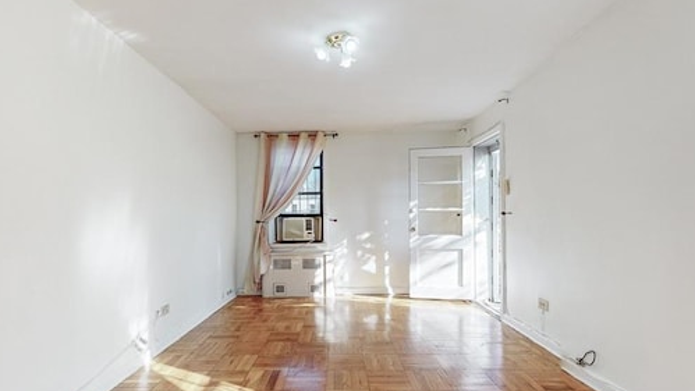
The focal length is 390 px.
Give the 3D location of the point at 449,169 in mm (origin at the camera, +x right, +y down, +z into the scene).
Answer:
(1303, -332, 5100)

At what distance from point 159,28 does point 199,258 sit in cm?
232

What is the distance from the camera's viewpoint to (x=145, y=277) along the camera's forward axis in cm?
284

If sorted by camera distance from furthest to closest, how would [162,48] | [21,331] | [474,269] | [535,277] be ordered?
[474,269] > [535,277] > [162,48] > [21,331]

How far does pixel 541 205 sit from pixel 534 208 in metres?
0.13

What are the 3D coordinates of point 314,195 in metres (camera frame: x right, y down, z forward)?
(-0.48, 0.01, 5.54)

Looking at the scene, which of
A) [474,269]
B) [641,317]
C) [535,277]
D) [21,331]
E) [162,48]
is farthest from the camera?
[474,269]

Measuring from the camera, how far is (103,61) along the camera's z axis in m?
2.39

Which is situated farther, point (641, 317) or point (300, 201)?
point (300, 201)

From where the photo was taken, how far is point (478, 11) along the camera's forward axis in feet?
7.58

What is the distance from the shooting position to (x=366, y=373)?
8.34 feet

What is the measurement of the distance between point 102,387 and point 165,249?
119 cm

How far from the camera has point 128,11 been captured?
2.23 meters

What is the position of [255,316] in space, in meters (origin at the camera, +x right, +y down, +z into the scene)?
(-0.98, 1.30, 4.09)

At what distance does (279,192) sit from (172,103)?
2.15m

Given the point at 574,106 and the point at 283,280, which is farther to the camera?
the point at 283,280

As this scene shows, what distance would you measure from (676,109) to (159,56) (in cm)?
310

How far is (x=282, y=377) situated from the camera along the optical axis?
247 centimetres

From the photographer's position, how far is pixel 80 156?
2135 mm

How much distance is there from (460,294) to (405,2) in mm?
3720

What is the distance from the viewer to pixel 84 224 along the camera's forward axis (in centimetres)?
214

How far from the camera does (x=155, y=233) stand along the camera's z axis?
3.02 meters

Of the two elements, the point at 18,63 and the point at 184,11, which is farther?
the point at 184,11
